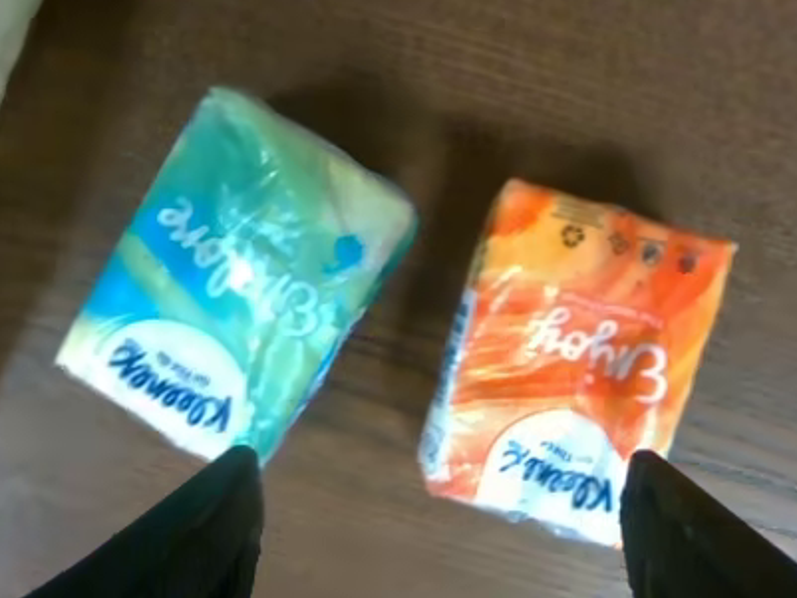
Suppose the image were accidentally flipped horizontally. Would the orange tissue pack @ (575, 358) then show up to the left or right of the green Kleenex tissue pack @ (237, 316)?
left

Camera's view: is rightward or leftward the way to push the orange tissue pack @ (575, 358) so it ends up touching the green Kleenex tissue pack @ (237, 316)?
leftward

